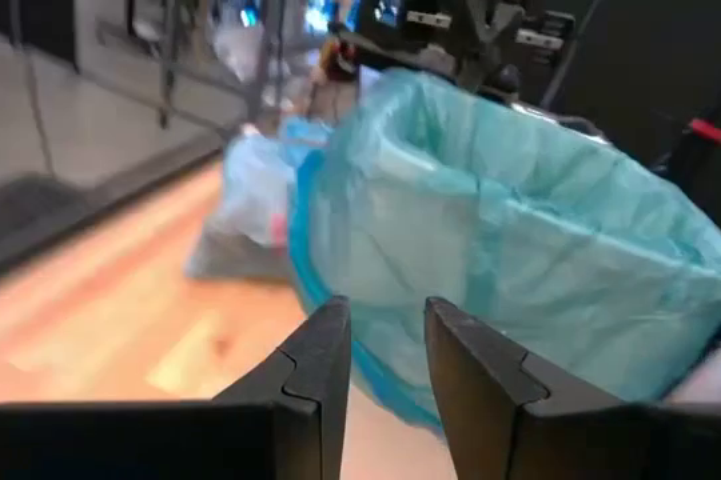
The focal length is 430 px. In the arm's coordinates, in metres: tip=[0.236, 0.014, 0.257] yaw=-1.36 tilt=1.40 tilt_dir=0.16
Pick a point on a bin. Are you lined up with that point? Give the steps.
Bin: pixel (389, 348)
Going straight down, the gripper lands: below the image
Offset right in the image ≈ 0.026 m
Offset up in the image ≈ 0.066 m
Image right, in the arm's axes = (cos(yaw), sin(yaw)) = (cos(-1.36), sin(-1.36)) = (0.209, -0.978)
Image up, in the arm's axes = (-sin(yaw), cos(yaw)) = (0.978, 0.209)
Move = offset right × image right + offset up × image up = 0.026 × (0.209, -0.978) + 0.066 × (0.978, 0.209) = (0.070, -0.012) m
Goal = tip + move = (0.236, 0.014) + (0.070, -0.012) = (0.306, 0.002) m
Length of the move = √(0.070² + (-0.012)²) = 0.071 m
Lined up (within 0.02 m)? 0.071 ≥ 0.02, so no
